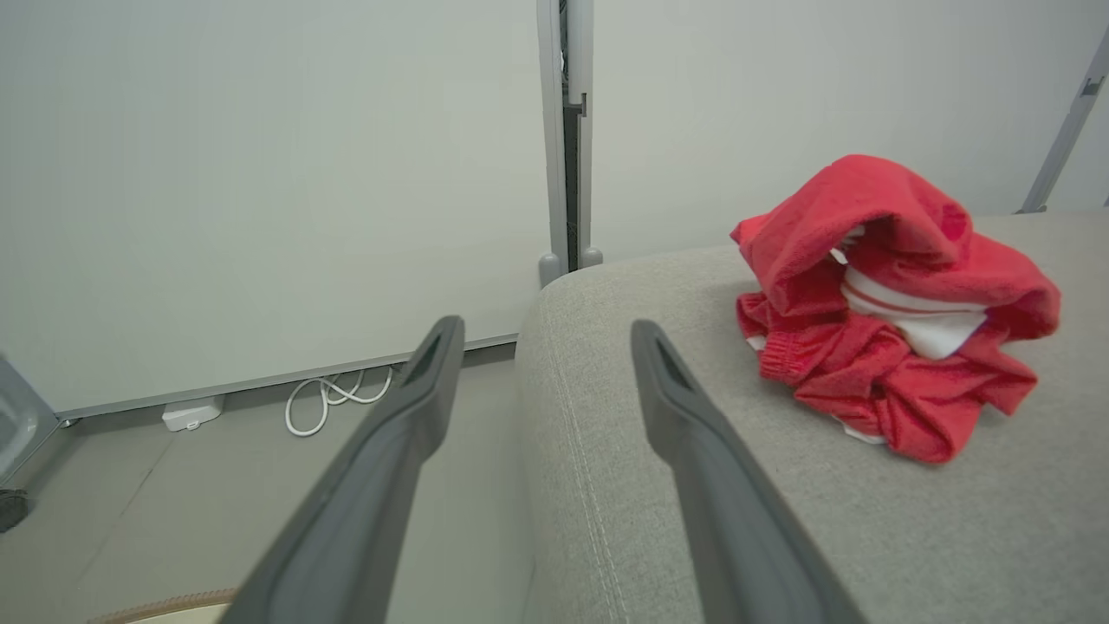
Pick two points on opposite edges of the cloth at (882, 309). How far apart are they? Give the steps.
Real size: about 14.3 cm
Edge pixels: (813, 407), (958, 204)
Size in pixels = sqrt((958 - 813)^2 + (407 - 204)^2) = 249 px
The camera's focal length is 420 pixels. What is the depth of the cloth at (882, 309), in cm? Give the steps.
Depth = focal length * real size / size in pixels = 420 * 14.3 / 249 = 24.1 cm
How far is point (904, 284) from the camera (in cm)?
21.8
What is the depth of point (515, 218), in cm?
70.8
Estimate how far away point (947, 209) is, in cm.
23.4
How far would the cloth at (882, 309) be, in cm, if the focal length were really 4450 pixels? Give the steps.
Depth = focal length * real size / size in pixels = 4450 * 14.3 / 249 = 255.6 cm
